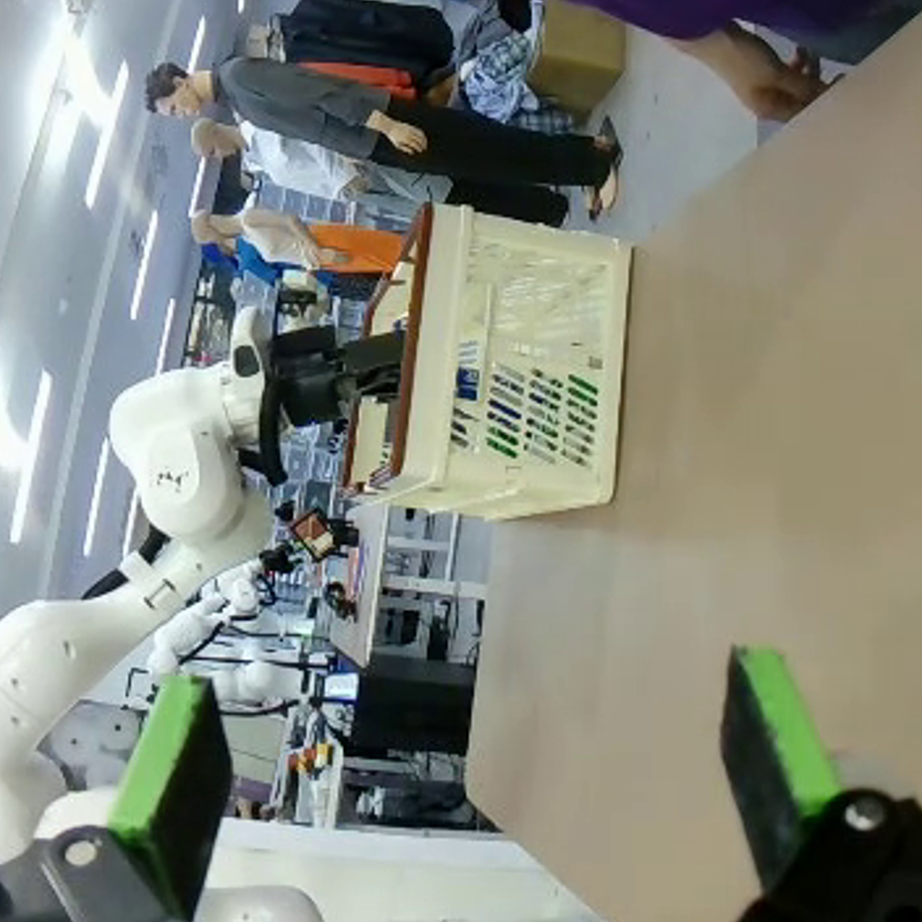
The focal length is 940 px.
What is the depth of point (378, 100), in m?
3.226
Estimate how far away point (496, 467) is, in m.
0.821
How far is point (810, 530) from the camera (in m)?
0.520
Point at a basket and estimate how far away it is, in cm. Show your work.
Position in the image: (512, 394)
Endpoints: (407, 353), (619, 385)
Apparent size = √((619 - 407)² + (385 - 353)²) = 214 px
Actual size ≈ 19.9 cm
Depth = focal length × actual size / apparent size = 940 × 19.9 / 214 = 87.4 cm
